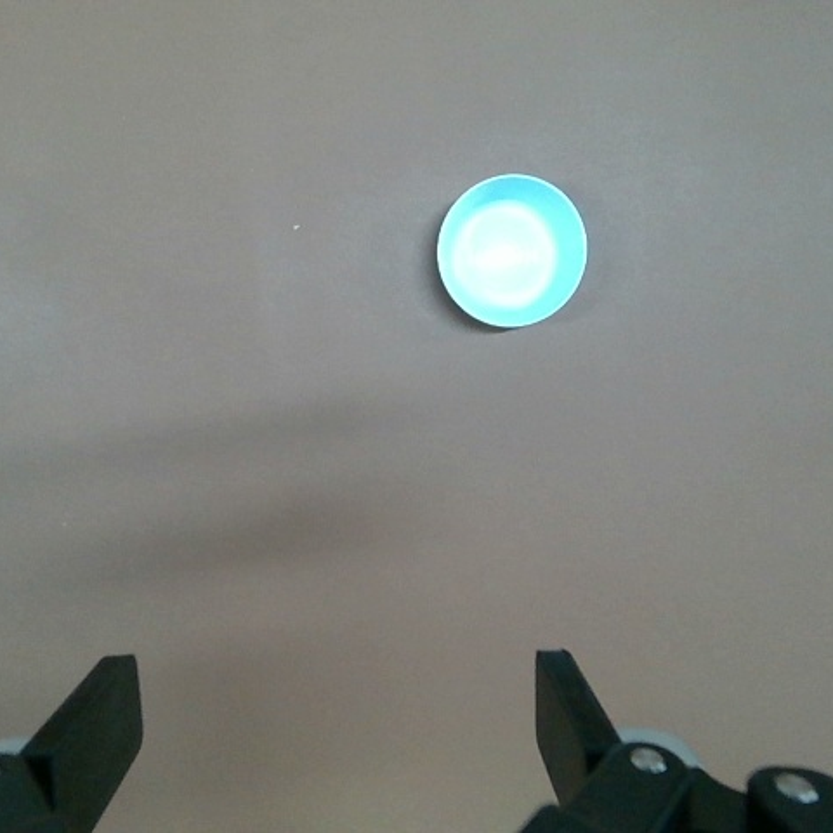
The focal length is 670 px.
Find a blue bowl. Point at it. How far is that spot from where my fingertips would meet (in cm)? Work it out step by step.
Where the fingertips would meet: pixel (338, 663), depth ≈ 16.4 cm
Blue bowl: pixel (511, 247), depth ≈ 57.0 cm
Ahead = object depth − fingertip depth = 57.0 − 16.4 = 40.6 cm
Right of the fingertips ≈ 12.0 cm
Down from the fingertips ≈ -20.6 cm
Distance = √(ahead² + right² + down²) = √(40.6² + 12.0² + (-20.6)²) = 47.1 cm
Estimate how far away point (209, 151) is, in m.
0.565
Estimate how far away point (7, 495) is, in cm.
60.9
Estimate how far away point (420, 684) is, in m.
0.622
